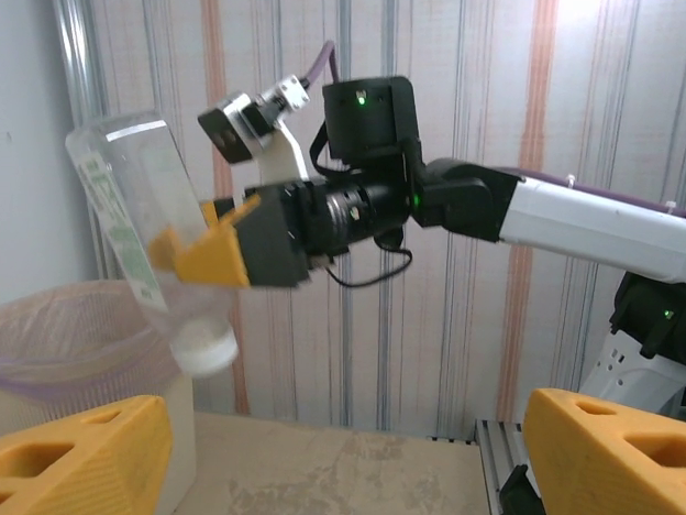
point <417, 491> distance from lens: 0.652m
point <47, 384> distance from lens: 0.451m
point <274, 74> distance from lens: 0.714m
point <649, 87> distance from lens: 0.623m
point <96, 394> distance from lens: 0.482m
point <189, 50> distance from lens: 0.726m
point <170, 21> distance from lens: 0.718m
